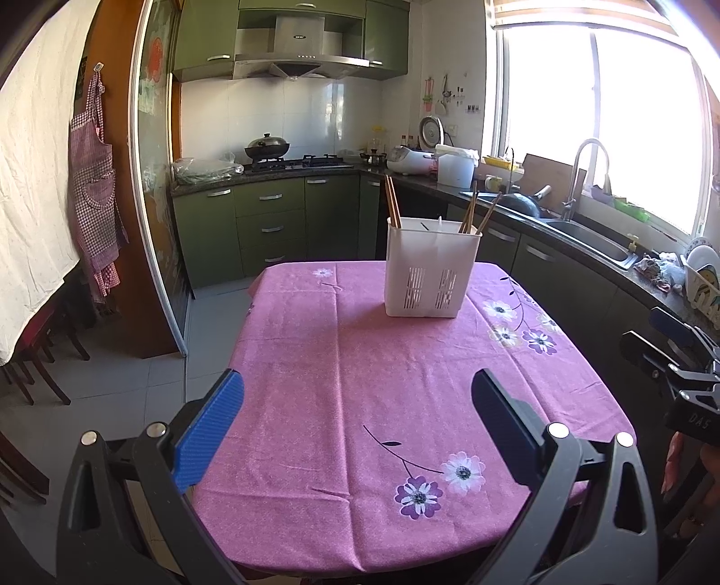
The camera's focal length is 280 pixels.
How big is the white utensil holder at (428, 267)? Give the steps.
Real span: about 16.6 cm
Edge pixels: (430, 316), (434, 220)
Apparent span = sqrt((434 - 430)^2 + (316 - 220)^2) = 96 px
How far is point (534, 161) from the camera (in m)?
1.157
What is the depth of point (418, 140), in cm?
173.8
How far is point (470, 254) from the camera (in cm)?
40.2
